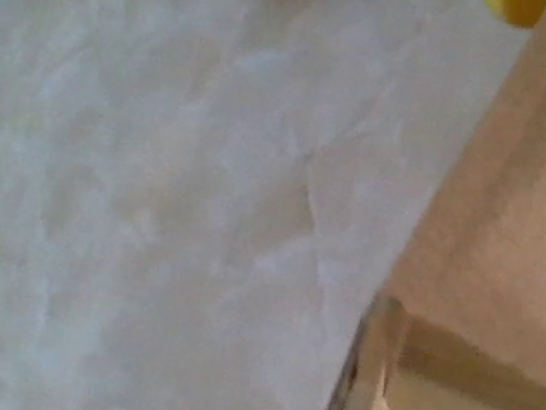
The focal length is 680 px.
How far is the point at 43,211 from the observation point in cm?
30.1

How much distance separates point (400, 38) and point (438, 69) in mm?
21

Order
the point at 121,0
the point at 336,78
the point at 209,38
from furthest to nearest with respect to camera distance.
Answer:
the point at 121,0 → the point at 209,38 → the point at 336,78

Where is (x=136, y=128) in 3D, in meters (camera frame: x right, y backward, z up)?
(-0.056, -0.299, 0.031)

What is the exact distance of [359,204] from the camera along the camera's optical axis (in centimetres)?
25.2

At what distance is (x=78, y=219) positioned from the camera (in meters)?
0.293

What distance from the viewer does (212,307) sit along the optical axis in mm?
258

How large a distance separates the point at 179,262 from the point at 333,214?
0.208ft

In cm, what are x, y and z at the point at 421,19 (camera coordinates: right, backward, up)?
(5.9, -27.1, 7.2)

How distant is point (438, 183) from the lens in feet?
0.800

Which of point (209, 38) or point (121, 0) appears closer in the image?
point (209, 38)

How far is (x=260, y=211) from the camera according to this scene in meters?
0.265

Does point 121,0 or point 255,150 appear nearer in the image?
point 255,150

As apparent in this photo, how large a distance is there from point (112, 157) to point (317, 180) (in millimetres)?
92

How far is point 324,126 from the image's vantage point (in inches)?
10.58

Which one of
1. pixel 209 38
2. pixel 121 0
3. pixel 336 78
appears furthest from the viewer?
pixel 121 0

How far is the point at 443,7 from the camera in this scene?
26.9 cm

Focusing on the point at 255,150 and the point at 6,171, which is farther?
the point at 6,171

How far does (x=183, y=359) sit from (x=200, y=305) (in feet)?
0.069

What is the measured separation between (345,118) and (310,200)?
3.5 centimetres

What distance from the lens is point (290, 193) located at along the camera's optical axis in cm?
26.4

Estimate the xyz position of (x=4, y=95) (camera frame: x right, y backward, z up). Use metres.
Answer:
(-0.120, -0.331, 0.048)
